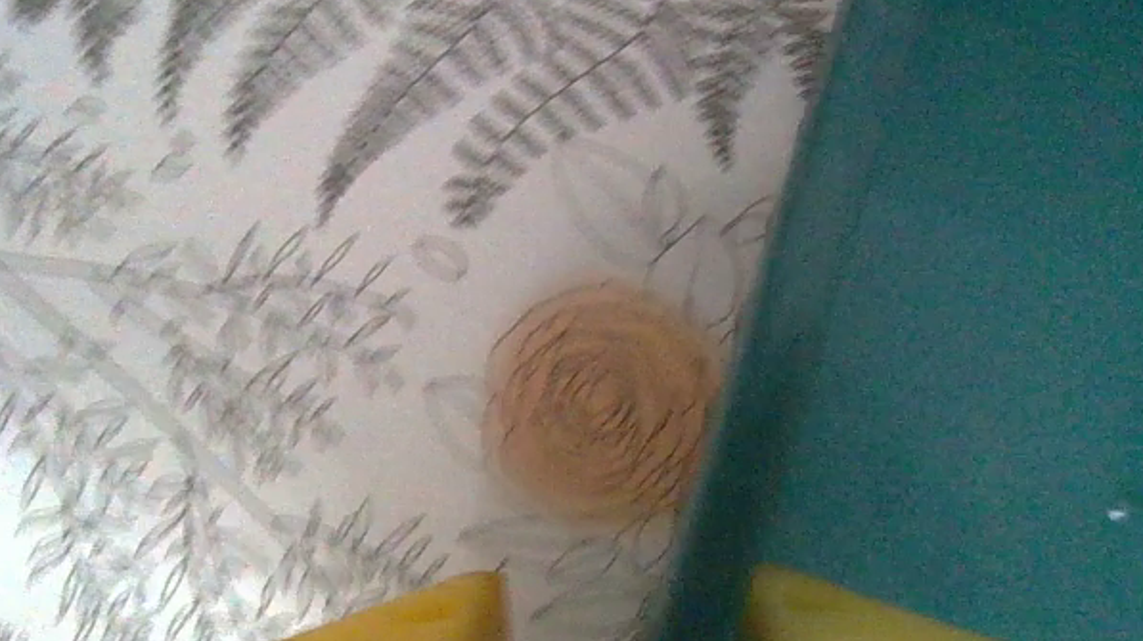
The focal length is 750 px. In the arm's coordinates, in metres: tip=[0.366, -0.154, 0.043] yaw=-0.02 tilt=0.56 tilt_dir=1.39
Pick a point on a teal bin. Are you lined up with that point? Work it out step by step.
Teal bin: pixel (965, 431)
Spot straight below the gripper: (600, 560)
Gap right in the picture ≈ 0.060 m
Gap up in the picture ≈ 0.020 m
Picture right, in the arm's axes = (cos(yaw), sin(yaw)) = (cos(-0.02), sin(-0.02)) = (1.000, -0.020)
Picture up, in the arm's axes = (-sin(yaw), cos(yaw)) = (0.020, 1.000)
Move = gap right × picture right + gap up × picture up = 0.060 × (1.000, -0.020) + 0.020 × (0.020, 1.000) = (0.060, 0.019) m
Goal = tip + move = (0.366, -0.154) + (0.060, 0.019) = (0.426, -0.135) m
Distance to move = √(0.060² + 0.019²) = 0.063 m
Lined up (within 0.02 m)? 0.063 ≥ 0.02, so no
